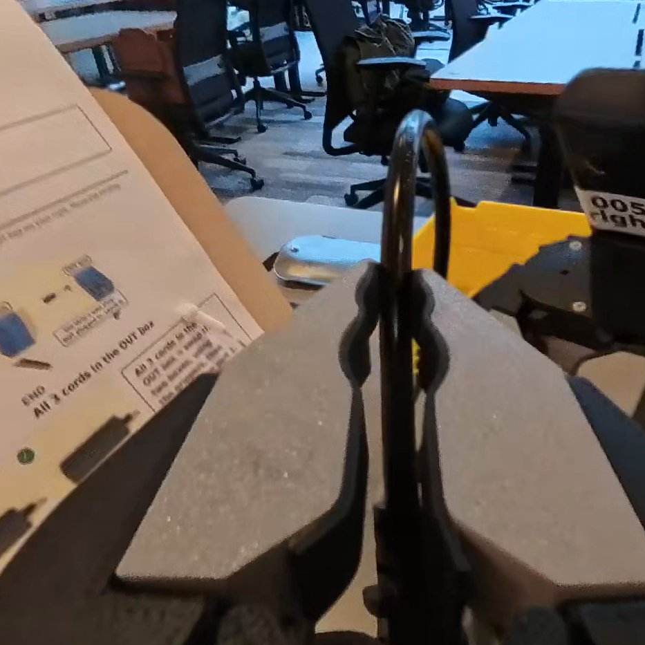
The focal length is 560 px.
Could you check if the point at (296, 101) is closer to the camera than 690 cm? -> Yes
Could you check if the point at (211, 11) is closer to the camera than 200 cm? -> No
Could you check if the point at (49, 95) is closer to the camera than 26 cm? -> No
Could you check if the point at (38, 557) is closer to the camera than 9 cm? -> Yes
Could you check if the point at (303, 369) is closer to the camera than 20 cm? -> Yes
